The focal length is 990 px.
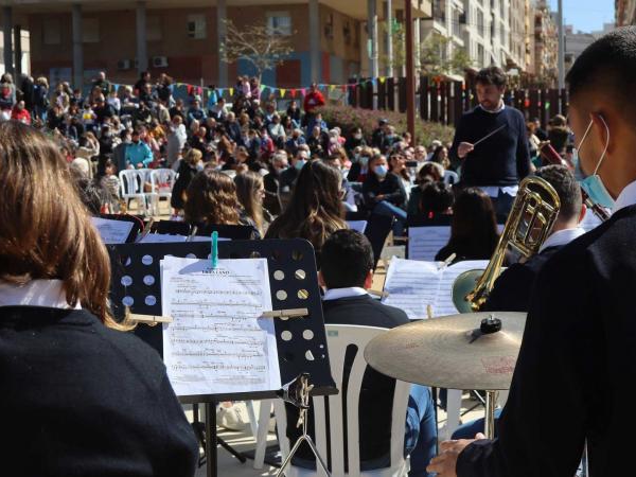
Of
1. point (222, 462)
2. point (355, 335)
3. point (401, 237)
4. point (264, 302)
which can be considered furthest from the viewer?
point (401, 237)

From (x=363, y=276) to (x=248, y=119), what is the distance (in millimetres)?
20478

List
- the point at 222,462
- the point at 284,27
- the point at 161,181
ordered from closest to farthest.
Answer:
the point at 222,462, the point at 161,181, the point at 284,27

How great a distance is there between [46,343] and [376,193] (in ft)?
36.7

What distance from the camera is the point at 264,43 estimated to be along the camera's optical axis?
40.1 metres

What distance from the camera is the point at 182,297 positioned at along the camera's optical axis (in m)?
3.32

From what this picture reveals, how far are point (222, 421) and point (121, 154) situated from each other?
14.9m

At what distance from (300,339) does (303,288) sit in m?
0.18

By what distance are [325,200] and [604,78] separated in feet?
14.5

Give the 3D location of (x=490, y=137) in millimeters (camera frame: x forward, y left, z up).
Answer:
(8635, -1507, 886)

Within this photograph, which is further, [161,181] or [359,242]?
[161,181]

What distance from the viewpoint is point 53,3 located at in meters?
40.6

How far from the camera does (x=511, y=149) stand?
8.65m

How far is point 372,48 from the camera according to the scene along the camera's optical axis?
3765 centimetres

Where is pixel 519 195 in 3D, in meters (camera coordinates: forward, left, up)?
(3.59, -0.73, 0.16)

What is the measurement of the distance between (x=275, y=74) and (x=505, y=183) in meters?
34.6

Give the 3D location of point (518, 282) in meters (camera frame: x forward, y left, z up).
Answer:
(4.18, -0.85, -0.19)

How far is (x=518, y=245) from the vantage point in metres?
3.69

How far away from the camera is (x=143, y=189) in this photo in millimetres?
19386

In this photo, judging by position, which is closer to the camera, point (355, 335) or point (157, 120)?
point (355, 335)

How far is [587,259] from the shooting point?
1854 mm

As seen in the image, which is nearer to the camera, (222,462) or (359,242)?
(359,242)

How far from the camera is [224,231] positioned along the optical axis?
557 centimetres
